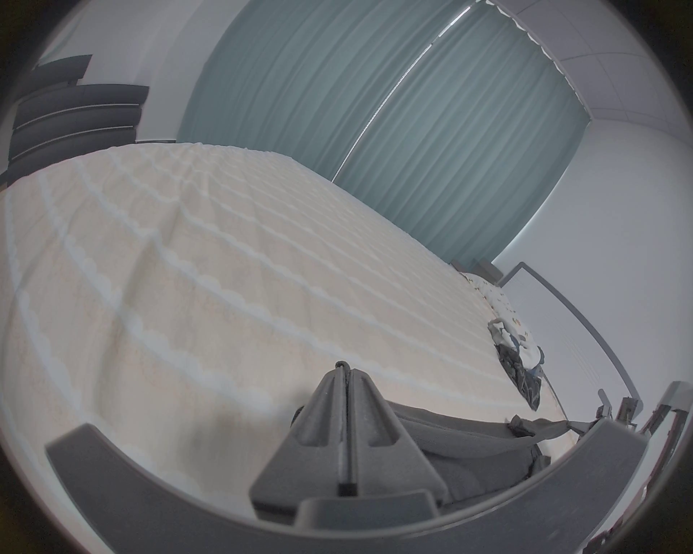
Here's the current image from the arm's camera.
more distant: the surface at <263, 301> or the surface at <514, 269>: The surface at <514, 269>
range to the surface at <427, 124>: 1106 mm
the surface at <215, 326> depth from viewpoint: 137 mm
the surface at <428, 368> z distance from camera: 258 mm
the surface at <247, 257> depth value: 219 mm
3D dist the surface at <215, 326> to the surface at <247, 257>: 106 mm
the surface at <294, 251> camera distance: 290 mm
